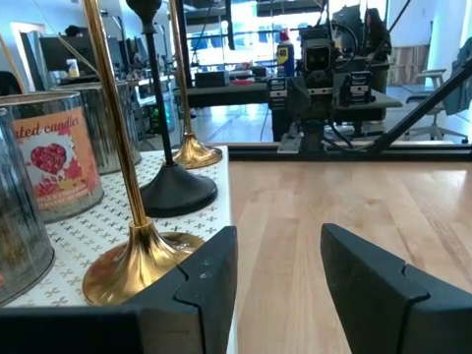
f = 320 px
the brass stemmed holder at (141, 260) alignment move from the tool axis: Left: 6 centimeters and down: 3 centimeters.
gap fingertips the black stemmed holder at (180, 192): 15 centimeters.
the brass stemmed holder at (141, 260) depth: 15 centimeters.
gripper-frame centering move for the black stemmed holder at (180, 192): Left: 6 centimeters and down: 4 centimeters.
